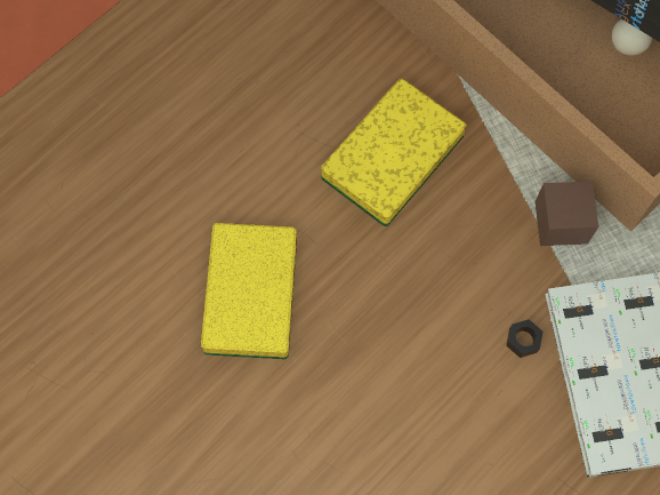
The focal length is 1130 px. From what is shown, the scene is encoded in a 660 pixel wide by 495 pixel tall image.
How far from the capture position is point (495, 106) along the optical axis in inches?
39.03

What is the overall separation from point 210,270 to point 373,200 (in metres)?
0.15

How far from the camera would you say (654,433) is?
2.898 ft

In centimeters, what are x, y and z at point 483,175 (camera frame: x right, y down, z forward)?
(13.2, -6.2, 97.4)

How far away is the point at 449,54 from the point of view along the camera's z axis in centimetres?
99.0

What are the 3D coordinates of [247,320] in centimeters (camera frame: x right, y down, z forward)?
(-6.6, 5.8, 90.4)

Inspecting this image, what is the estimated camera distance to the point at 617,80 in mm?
1000

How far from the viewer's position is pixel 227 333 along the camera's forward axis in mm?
900

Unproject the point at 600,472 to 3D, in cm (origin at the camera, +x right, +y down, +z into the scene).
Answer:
(20.8, 17.3, 87.4)

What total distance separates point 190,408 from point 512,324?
0.27 meters

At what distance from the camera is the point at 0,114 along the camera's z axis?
0.99 m

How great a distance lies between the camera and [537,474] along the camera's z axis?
88.8cm

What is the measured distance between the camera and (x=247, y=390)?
2.983 ft

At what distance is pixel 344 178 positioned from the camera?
945 mm
